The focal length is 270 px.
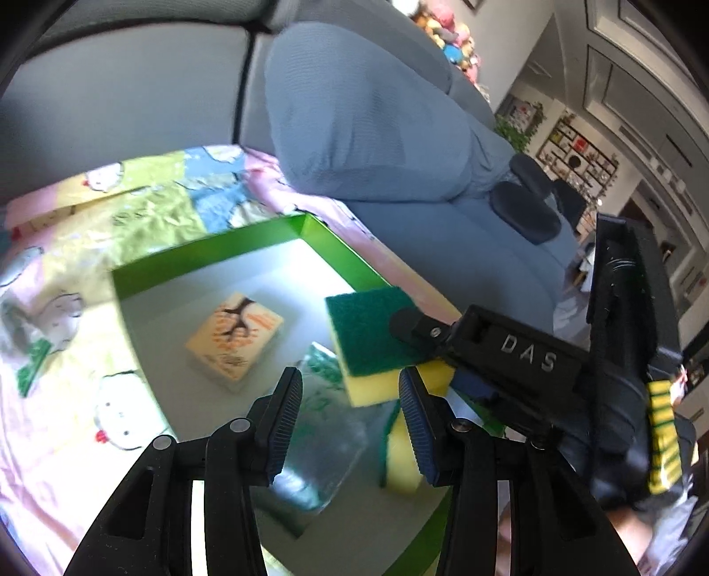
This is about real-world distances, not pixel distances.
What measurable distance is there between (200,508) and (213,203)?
364 mm

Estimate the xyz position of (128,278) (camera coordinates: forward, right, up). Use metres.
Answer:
(0.148, -0.160, 0.017)

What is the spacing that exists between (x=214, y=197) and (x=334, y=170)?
188 millimetres

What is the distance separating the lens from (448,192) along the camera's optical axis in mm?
709

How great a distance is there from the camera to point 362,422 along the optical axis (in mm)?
144

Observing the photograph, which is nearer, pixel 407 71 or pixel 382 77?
pixel 382 77

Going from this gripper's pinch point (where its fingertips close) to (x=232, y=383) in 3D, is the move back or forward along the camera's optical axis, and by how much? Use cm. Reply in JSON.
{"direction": "forward", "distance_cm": 4.3}

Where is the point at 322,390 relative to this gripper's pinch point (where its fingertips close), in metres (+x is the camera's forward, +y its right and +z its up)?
(0.020, -0.016, -0.015)

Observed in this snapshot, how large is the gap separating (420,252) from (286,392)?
0.42 metres

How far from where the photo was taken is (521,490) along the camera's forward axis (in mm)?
51

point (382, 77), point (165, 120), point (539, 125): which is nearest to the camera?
point (165, 120)

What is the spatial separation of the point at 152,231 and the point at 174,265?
0.487ft

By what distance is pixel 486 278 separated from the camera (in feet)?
1.70

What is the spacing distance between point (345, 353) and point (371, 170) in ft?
1.31

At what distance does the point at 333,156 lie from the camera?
37.2cm

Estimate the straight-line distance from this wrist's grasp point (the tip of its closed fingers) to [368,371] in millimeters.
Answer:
11

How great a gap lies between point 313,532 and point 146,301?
21.2 centimetres

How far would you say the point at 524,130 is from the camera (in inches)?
107.41

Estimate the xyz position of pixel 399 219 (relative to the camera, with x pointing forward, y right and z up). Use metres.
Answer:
(0.523, 0.095, 0.168)

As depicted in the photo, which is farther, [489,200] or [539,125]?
[539,125]

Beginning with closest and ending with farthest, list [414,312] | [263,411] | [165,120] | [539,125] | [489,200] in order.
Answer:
[263,411], [414,312], [165,120], [489,200], [539,125]

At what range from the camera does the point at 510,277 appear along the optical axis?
1.922 ft

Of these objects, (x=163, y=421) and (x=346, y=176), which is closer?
(x=163, y=421)

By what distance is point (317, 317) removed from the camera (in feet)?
0.87

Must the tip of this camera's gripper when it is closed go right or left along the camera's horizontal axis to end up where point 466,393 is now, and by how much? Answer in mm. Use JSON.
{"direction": "right", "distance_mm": 76}

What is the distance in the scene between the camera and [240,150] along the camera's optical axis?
1.402ft

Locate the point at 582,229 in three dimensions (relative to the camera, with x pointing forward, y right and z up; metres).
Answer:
(2.185, 2.599, 0.827)
